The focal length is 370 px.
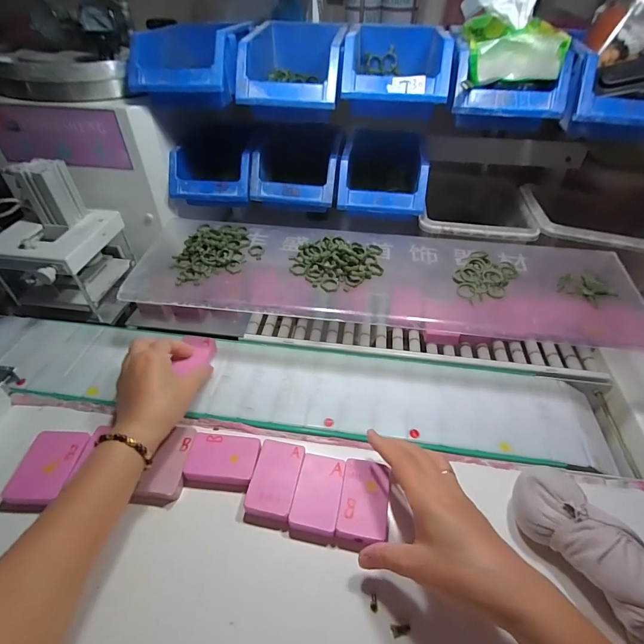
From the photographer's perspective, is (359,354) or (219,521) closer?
(219,521)

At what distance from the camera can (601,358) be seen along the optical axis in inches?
19.91

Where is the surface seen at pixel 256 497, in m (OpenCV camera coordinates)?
(-0.062, 0.165, 0.348)

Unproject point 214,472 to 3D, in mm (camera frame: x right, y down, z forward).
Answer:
(-106, 149, 367)

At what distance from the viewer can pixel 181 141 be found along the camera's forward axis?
604mm

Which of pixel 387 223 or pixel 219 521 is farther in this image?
pixel 387 223

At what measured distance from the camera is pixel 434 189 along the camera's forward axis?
695 millimetres

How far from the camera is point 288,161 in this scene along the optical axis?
0.61 metres

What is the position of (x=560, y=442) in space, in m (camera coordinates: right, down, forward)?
(0.257, 0.131, 0.400)

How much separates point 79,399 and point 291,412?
254 mm

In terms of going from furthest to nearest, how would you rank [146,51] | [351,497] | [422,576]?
[146,51]
[351,497]
[422,576]

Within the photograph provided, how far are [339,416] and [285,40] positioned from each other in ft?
1.78

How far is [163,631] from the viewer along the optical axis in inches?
12.71

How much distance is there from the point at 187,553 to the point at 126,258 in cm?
46.6

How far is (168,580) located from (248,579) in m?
0.07

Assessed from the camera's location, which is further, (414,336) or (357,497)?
(414,336)

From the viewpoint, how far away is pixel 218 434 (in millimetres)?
398

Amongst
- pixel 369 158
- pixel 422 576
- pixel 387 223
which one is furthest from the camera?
pixel 387 223

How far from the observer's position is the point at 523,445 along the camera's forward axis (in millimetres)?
397

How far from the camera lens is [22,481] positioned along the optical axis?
1.170ft

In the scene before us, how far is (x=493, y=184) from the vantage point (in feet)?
2.10

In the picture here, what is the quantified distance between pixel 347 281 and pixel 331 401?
0.470 feet

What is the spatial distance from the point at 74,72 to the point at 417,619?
0.70 meters
